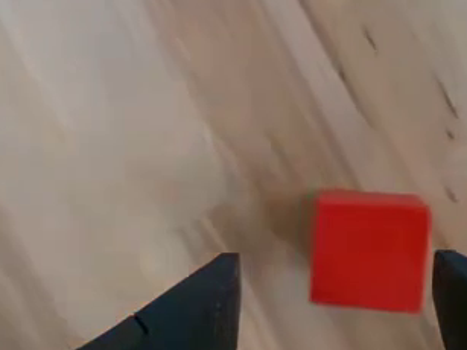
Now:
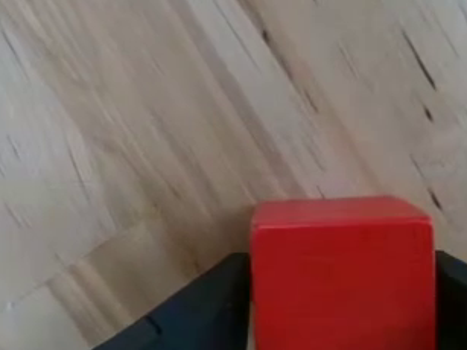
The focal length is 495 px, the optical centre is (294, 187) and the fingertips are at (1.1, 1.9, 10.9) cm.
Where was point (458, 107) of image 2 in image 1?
out of view
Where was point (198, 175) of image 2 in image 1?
[286, 164]
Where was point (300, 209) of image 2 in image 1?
[350, 196]
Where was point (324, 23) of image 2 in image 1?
[382, 68]
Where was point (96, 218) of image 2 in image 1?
[214, 187]
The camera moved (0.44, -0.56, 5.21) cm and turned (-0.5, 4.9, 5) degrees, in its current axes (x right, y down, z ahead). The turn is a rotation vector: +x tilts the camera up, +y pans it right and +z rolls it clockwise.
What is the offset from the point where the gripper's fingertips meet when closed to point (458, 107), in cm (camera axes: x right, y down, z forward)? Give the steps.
In image 1: out of view, so can't triangulate
Estimated depth: about 11.4 cm
Right of the camera = (x - centre x) * depth / focal length = (458 - 294) * 11.4 / 495 = 3.8 cm
Down from the camera = (y - centre y) * depth / focal length = (107 - 187) * 11.4 / 495 = -1.8 cm
From the fingertips = (right, down, depth) - fingertips = (3.8, -1.8, 11.4) - (1.1, 1.9, 10.9) = (2.7, -3.7, 0.5) cm
If I closed now, would that point be between the fingertips? no
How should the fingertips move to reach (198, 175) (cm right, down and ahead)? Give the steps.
In image 1: (286, 164)
Lens distortion: small
With the camera's turn undone = (286, 164) rotated by (0.5, -4.9, -5) degrees = (241, 162)
Disparity in x = 241 - 198 = 43 px
Pixels from centre = 241 - 294 = -53 px
Depth = (focal length * move right - pixels from centre * move ahead) / disparity = (495 * 0.44 - (-53) * 5.21) / 43 = (217.8 - (-276.13)) / 43 = 493.93 / 43 = 11.5 cm
Right of the camera = (x - centre x) * depth / focal length = (198 - 294) * 11.5 / 495 = -2.2 cm
Down from the camera = (y - centre y) * depth / focal length = (175 - 187) * 11.5 / 495 = -0.3 cm
From the fingertips = (right, down, depth) - fingertips = (-2.2, -0.3, 11.5) - (1.1, 1.9, 10.9) = (-3.3, -2.2, 0.6) cm
If I closed now, would that point be between the fingertips? maybe
